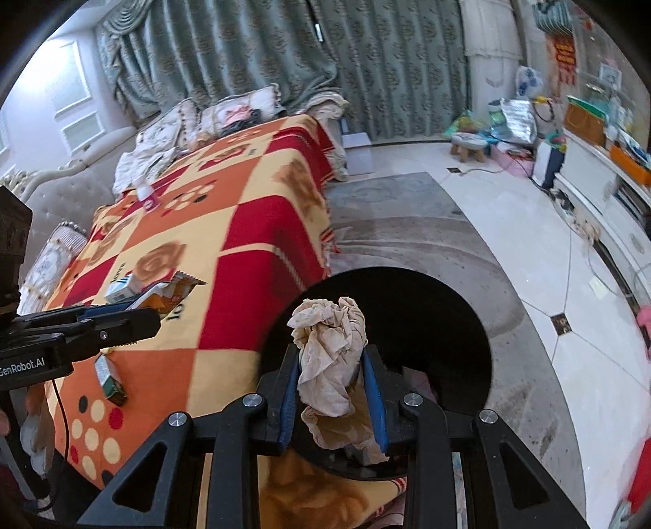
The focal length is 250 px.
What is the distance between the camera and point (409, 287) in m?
0.251

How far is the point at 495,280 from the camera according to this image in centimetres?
74.8

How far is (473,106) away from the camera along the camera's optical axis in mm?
1387

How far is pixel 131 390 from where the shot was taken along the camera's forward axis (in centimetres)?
19.6

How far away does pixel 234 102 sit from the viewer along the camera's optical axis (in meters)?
1.294

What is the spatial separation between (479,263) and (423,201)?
1.505 feet

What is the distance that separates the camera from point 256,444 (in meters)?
0.063

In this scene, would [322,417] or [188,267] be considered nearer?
[322,417]

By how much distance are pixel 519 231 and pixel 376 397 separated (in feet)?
3.948

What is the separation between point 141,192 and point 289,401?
0.699 metres

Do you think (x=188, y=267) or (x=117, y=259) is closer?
(x=188, y=267)

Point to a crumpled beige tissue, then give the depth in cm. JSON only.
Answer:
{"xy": [332, 350], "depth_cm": 10.2}

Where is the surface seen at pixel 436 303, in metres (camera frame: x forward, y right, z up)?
(0.236, 0.110, -0.014)

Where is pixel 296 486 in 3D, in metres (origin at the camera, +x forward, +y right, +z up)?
(0.184, -0.029, -0.188)

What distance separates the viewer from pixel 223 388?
18.6 cm

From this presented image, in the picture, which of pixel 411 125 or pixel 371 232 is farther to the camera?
pixel 411 125

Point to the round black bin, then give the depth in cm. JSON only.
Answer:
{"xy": [427, 309], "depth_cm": 25.0}

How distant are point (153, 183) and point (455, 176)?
156.4 centimetres

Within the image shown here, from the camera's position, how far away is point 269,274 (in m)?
0.277
